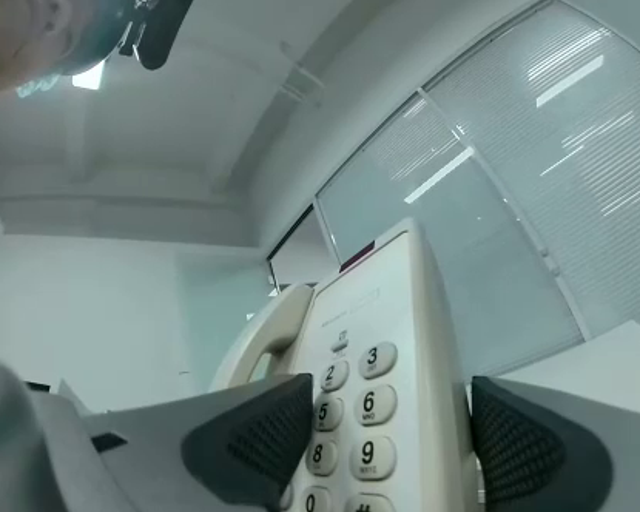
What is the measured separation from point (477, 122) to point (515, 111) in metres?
0.200

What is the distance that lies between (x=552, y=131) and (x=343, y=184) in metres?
1.298

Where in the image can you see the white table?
(620, 370)

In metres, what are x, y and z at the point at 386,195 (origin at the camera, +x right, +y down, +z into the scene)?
(0.382, -0.370, 1.329)

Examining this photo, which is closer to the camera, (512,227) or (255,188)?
(512,227)

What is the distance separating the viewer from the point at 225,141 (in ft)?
7.804

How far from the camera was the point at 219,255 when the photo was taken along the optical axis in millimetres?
2308

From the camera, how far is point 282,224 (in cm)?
221.8

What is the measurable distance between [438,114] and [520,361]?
134.3 cm

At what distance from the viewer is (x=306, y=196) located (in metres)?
1.953

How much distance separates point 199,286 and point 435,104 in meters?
2.256

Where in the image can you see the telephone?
[367,471]

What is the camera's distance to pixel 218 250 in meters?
2.327

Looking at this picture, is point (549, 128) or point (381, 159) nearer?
point (549, 128)

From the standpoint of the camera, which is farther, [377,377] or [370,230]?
[370,230]

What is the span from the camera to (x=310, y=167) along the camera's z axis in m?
1.943

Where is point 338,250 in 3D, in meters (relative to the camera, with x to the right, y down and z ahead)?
(0.125, -0.038, 1.628)

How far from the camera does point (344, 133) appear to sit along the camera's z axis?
1.646 metres

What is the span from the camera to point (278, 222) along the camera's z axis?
2295mm
